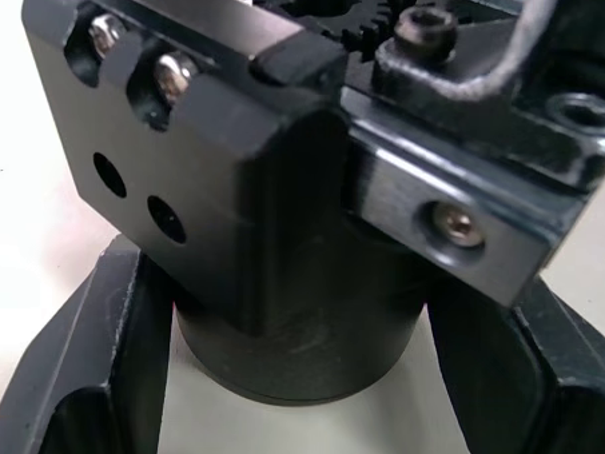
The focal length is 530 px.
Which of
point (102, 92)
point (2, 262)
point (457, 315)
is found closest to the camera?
point (102, 92)

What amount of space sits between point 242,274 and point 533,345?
0.118ft

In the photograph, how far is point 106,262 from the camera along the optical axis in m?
0.070

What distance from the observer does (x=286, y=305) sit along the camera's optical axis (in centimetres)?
5.9

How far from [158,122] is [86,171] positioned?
1.4 cm

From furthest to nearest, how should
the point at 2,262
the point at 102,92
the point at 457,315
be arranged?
the point at 2,262
the point at 457,315
the point at 102,92

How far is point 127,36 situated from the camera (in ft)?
0.170

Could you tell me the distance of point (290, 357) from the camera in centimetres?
7.7

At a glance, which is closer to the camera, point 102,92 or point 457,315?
point 102,92

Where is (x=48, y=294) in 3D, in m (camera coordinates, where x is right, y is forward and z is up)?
(-0.050, 0.101, -0.013)

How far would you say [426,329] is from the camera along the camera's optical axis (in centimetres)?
10.5

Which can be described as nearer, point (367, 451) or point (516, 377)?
point (516, 377)

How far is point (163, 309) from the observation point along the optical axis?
3.00 inches

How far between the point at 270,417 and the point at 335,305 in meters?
0.035

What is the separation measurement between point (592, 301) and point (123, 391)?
9.6cm

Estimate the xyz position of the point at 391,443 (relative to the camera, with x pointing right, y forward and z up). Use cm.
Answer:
(1.5, 9.2, -3.6)

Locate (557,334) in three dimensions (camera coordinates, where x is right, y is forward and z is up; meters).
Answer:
(0.030, 0.066, -0.013)

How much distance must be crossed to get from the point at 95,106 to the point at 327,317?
3.8cm

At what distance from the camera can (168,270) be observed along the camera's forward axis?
0.062 metres

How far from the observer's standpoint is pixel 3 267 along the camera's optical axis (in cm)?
10.4

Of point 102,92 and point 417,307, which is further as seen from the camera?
point 417,307

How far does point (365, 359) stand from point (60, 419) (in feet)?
0.144

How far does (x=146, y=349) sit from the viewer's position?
68 millimetres
